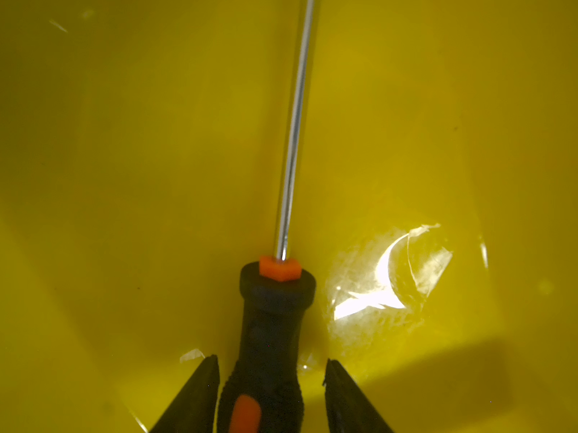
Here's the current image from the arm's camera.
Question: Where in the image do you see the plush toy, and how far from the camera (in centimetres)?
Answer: no plush toy visible

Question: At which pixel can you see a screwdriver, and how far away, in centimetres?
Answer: x=275, y=322, 7.7 cm

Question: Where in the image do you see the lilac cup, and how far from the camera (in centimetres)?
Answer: not in the image

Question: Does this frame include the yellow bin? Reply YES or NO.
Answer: YES

